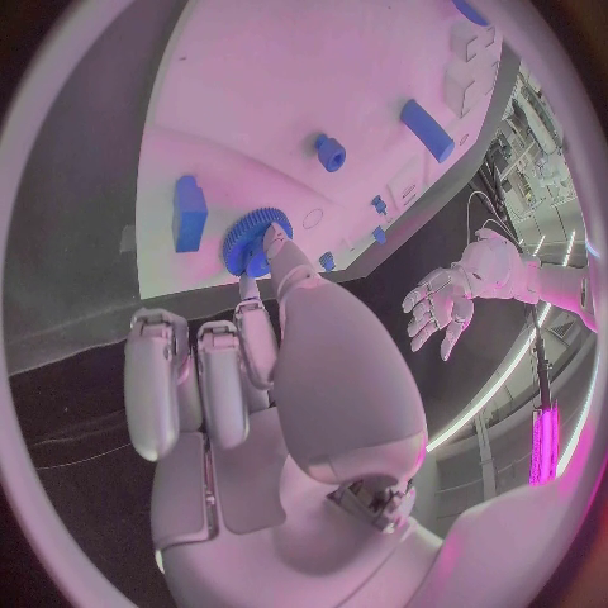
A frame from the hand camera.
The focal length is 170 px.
- Tell me how far into the scene pixel <313, 257> sits, measured from the camera.
- 0.240 m
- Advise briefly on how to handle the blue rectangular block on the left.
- Grip it by opposite flat sides.
- Along the camera's optical axis, how much farther is pixel <319, 198> than the gear at pixel <253, 242>?
- 0.020 m
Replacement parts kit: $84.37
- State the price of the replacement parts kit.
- The replacement parts kit costs $84.37.
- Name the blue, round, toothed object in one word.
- Gear
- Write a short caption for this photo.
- Robot hand handling blue parts
